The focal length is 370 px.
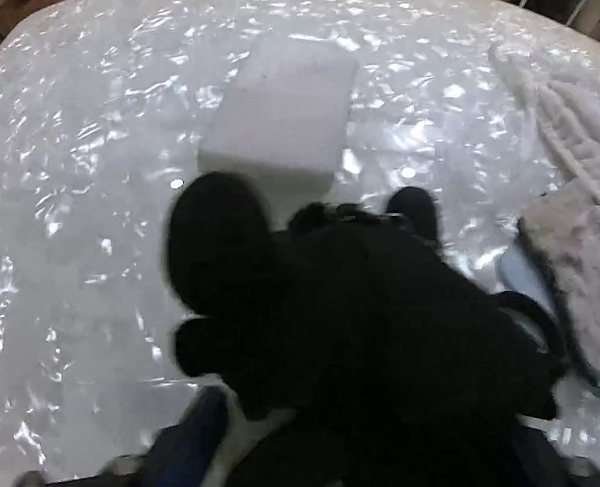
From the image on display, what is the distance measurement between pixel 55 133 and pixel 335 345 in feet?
0.670

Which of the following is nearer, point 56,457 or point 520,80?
point 56,457

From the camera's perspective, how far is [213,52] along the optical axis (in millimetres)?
209

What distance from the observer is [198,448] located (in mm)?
86

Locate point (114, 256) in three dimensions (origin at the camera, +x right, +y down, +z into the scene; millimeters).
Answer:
(-80, 3, 145)

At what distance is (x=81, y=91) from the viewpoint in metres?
0.194

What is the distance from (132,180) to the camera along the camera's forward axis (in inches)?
6.38

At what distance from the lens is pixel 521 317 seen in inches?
5.36

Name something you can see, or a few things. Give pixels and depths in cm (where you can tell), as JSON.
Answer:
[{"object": "white foam block", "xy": [283, 115], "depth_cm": 15.5}, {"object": "shiny white table", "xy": [42, 247], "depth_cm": 14.5}, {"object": "black plush toy", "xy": [375, 343]}]

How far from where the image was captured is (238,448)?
0.373 ft

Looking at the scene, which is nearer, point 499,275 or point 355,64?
point 499,275

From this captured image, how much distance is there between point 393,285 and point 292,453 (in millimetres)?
50

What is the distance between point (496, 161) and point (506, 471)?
0.539 ft

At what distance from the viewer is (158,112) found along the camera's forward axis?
0.183 meters

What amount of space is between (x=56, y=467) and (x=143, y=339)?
0.068m

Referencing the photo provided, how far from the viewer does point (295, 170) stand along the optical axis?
0.474 ft

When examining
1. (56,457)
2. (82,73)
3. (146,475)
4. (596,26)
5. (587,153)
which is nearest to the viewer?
(146,475)

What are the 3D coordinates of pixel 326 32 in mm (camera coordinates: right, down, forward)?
(14, -147, 226)
